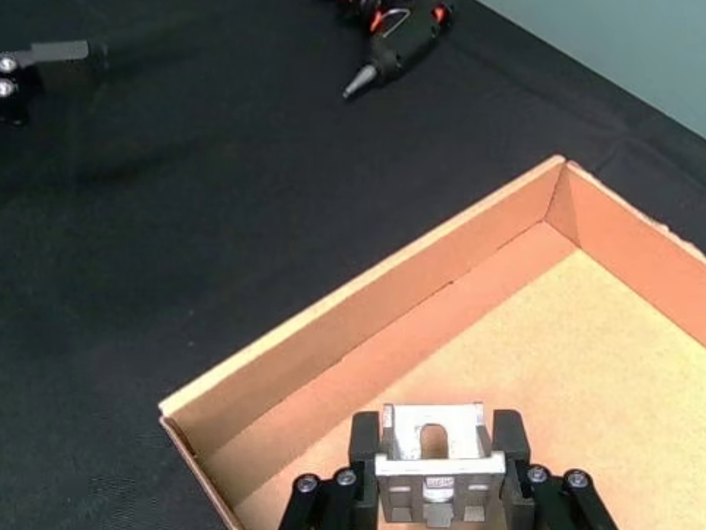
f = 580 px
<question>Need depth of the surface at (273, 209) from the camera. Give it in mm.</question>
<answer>294mm</answer>
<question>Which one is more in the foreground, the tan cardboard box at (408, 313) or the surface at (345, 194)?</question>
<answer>the tan cardboard box at (408, 313)</answer>
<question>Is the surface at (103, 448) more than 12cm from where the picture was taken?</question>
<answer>yes</answer>
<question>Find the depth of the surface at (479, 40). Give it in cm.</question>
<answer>39.0cm</answer>
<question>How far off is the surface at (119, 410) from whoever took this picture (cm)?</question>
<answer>22.9cm</answer>
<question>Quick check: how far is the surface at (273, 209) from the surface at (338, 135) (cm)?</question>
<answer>6.6cm</answer>
